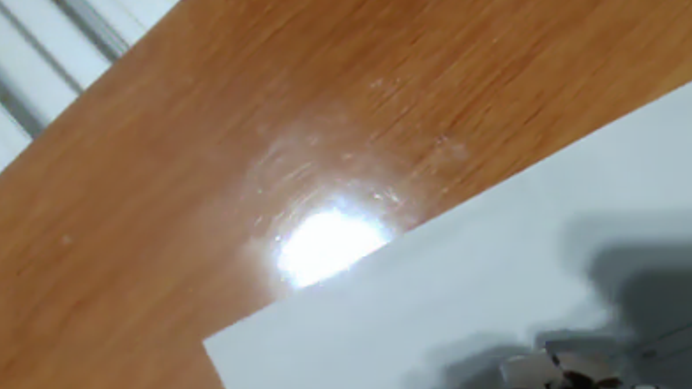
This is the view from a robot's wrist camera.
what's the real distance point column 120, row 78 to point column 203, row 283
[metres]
About 0.092 metres apart.
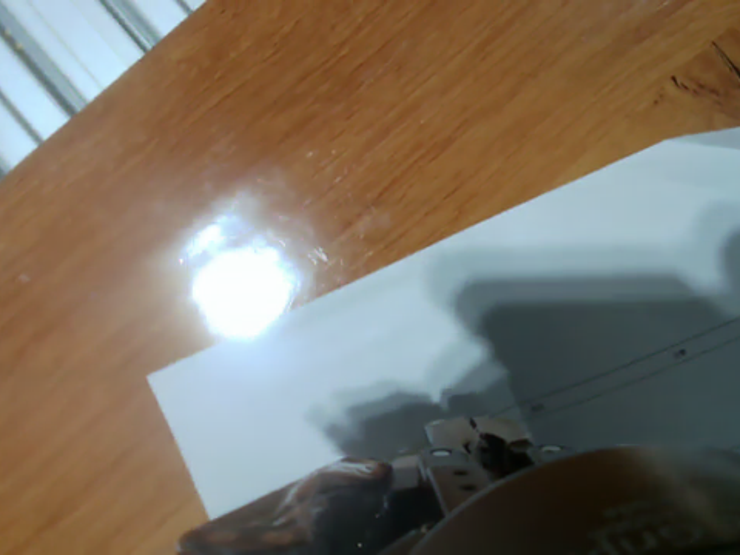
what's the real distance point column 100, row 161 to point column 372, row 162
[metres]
About 0.122 metres apart.
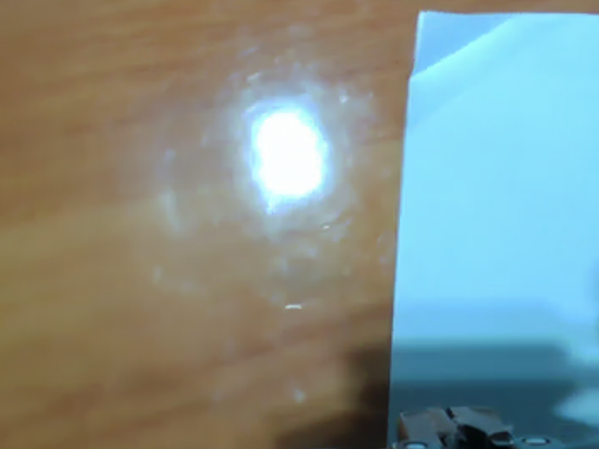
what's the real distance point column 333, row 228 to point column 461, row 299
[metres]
About 0.070 metres apart.
